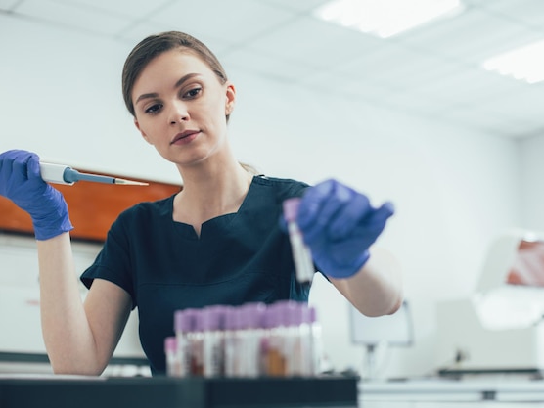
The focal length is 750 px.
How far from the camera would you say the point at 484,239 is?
18.4 ft

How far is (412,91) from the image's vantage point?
491 cm

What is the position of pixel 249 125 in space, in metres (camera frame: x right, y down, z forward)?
(-0.14, -0.46, 4.46)

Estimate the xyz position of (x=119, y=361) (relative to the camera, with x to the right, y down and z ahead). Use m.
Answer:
(-0.52, 0.54, 2.57)

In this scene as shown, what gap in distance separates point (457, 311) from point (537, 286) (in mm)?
492

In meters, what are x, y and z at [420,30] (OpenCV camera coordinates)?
(0.78, -0.91, 3.97)

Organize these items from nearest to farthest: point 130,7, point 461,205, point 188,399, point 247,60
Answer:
1. point 188,399
2. point 130,7
3. point 247,60
4. point 461,205

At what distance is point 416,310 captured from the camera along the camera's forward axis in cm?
501

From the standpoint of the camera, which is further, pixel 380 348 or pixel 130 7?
pixel 380 348

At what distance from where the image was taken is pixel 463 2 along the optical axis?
3.66m

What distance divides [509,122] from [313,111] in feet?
5.52

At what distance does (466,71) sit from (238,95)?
4.60 ft

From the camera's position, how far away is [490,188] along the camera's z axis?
226 inches

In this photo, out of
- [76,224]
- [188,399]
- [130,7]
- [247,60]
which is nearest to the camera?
[188,399]

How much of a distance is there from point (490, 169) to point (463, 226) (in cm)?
62

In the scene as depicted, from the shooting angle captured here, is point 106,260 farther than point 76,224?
No

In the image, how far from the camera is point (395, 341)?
4291mm

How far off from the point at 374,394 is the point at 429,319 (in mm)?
2041

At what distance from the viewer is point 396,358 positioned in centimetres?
483

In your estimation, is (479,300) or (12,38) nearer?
(12,38)

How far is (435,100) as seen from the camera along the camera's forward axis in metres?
5.08

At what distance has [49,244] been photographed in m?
1.16

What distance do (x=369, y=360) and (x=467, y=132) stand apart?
7.33 feet
